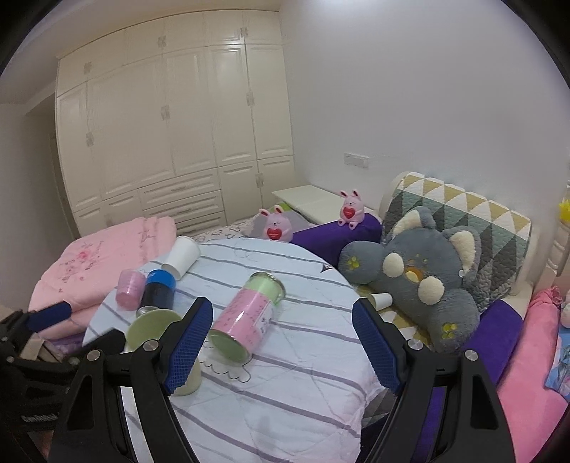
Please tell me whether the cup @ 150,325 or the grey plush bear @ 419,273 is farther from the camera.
The grey plush bear.
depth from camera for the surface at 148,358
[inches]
~2.5 inches.
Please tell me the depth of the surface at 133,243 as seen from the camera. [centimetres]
~105.6 centimetres.
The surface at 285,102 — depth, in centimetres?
~185.1 centimetres.
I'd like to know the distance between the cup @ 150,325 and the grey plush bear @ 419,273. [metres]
~0.746 metres.
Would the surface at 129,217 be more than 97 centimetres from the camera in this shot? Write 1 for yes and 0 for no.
1
